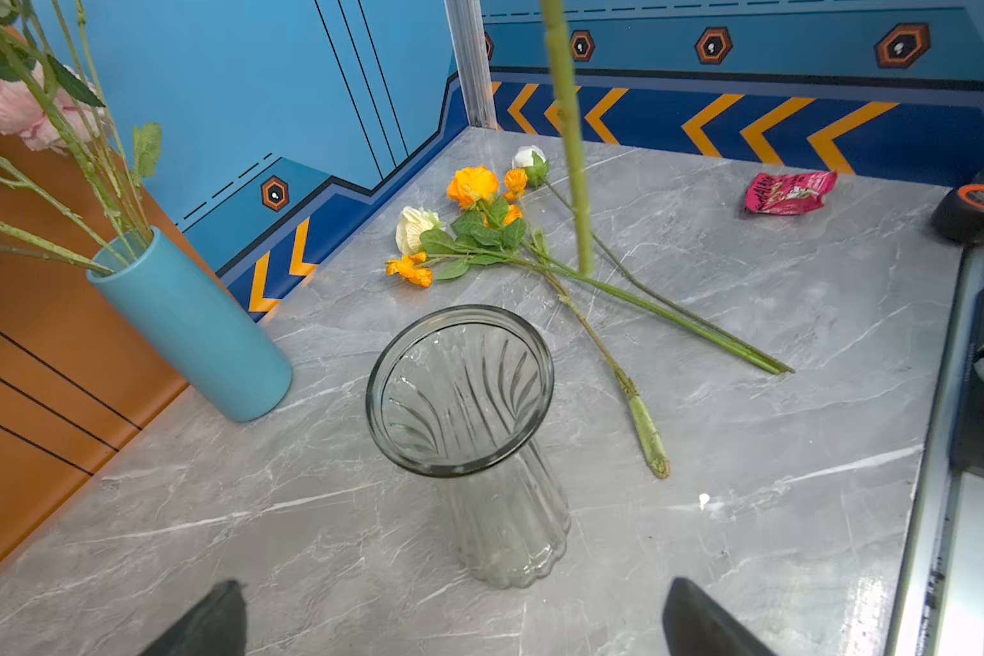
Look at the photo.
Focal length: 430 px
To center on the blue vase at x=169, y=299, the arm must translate left.
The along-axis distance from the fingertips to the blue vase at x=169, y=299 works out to 324 millimetres.
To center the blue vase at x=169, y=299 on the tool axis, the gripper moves 261 millimetres left and 48 millimetres down.
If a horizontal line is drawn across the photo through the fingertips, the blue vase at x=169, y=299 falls above it.
